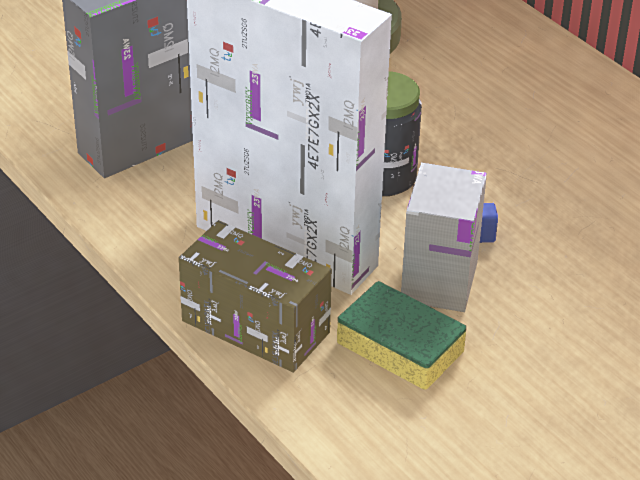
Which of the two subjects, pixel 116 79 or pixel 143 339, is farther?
pixel 143 339

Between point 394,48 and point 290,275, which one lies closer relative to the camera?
point 290,275

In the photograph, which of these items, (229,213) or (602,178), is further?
(602,178)

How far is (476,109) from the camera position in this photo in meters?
1.88

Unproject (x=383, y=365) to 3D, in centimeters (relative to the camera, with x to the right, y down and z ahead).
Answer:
(6.1, 12.0, 155.3)

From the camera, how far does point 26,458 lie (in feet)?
8.11

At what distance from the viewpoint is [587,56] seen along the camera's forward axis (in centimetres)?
196.2

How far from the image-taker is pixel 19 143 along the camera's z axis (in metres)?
1.81

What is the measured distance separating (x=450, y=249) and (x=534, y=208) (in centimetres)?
20.7

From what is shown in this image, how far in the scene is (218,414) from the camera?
2548 mm

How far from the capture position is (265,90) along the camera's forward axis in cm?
153.7

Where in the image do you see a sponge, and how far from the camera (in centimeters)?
(401, 334), 154.3 centimeters

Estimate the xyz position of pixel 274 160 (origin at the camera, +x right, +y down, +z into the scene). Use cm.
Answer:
(-4.4, -7.7, 158.5)

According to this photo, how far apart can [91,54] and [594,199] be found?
0.56m

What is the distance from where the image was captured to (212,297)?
5.094 ft

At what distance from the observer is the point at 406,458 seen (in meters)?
1.47

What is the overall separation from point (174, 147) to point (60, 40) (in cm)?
26.1

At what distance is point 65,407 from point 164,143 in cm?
87.3
